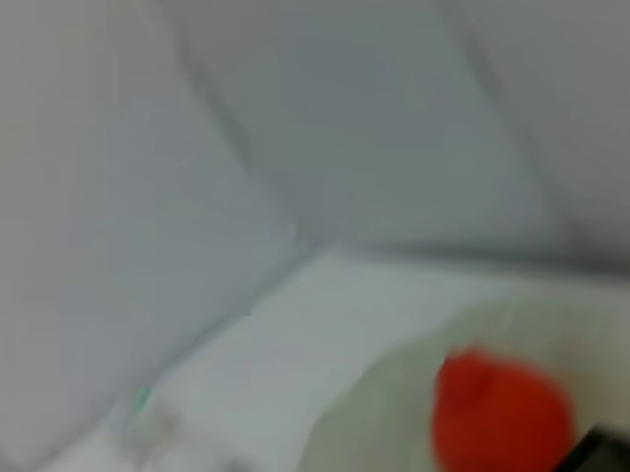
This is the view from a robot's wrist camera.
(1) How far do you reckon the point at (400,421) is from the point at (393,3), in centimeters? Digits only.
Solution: 31.3
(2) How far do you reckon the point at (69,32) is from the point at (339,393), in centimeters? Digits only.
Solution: 45.7
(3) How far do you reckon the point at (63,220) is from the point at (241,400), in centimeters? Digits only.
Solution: 26.7
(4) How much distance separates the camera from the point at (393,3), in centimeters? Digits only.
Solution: 69.1
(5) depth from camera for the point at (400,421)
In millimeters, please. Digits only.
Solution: 606
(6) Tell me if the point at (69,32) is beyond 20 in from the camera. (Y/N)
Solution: Y
